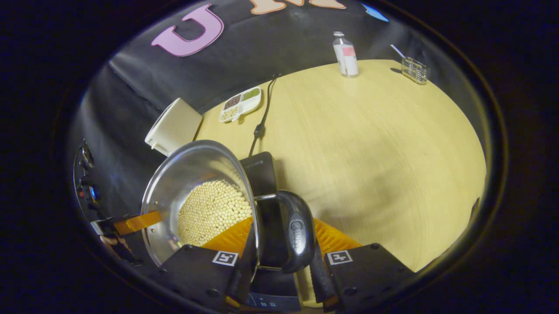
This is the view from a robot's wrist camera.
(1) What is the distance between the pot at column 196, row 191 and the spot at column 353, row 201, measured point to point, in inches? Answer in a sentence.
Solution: The actual distance between the pot at column 196, row 191 and the spot at column 353, row 201 is close to 10.6 inches.
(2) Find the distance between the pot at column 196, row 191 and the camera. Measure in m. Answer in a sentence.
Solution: The pot at column 196, row 191 lies at roughly 0.226 metres from the camera.
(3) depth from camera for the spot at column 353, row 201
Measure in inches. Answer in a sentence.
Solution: The spot at column 353, row 201 has a depth from the camera of 7.3 inches.
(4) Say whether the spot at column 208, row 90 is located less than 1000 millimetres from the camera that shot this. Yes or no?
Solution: Yes.
